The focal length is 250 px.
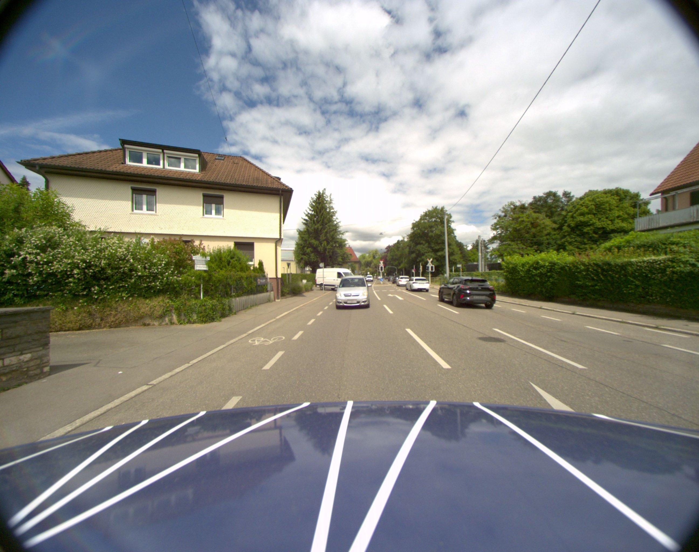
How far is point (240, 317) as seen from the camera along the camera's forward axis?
988cm

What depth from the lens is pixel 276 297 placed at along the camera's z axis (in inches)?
624

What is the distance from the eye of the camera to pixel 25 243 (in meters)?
6.50

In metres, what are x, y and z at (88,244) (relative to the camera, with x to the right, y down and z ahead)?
(-7.34, -0.96, 6.85)

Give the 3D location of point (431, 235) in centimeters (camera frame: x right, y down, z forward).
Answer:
(1942, -1042, 5908)

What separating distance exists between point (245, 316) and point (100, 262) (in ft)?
15.4

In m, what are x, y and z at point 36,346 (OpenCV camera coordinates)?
(-4.96, 1.06, 3.87)

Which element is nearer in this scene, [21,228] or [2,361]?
[2,361]

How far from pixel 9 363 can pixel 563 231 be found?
68323 millimetres

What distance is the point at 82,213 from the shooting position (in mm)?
12724

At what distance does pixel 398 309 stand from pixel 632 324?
7709mm

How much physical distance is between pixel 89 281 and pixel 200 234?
8090mm

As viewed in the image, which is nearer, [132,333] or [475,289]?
[132,333]

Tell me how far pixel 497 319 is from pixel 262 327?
8453mm

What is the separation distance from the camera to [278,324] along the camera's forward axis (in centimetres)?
899

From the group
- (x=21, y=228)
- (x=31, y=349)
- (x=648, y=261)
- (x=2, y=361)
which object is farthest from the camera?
(x=648, y=261)

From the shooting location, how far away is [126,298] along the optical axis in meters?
7.32

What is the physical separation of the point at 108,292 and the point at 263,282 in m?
6.96

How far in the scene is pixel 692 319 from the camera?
7938 mm

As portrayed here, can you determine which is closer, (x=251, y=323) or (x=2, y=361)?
(x=2, y=361)

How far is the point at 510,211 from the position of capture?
51005mm

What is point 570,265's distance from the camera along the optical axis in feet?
39.8

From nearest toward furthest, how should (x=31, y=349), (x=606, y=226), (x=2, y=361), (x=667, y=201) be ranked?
1. (x=2, y=361)
2. (x=31, y=349)
3. (x=667, y=201)
4. (x=606, y=226)
